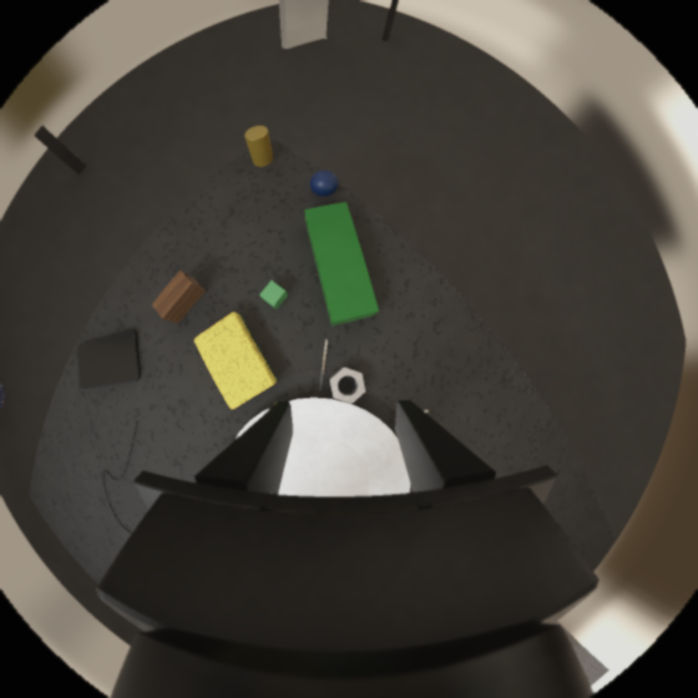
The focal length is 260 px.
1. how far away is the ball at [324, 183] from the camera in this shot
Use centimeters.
Estimated at 30.3 centimeters.
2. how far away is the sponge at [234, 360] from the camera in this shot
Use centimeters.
Estimated at 29.1 centimeters.
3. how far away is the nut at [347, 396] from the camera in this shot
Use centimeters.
Estimated at 31.0 centimeters.
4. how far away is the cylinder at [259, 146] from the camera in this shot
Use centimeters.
Estimated at 28.4 centimeters.
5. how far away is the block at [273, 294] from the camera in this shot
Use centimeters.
Estimated at 30.3 centimeters.
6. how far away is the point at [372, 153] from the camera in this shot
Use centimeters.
Estimated at 126.9 centimeters.
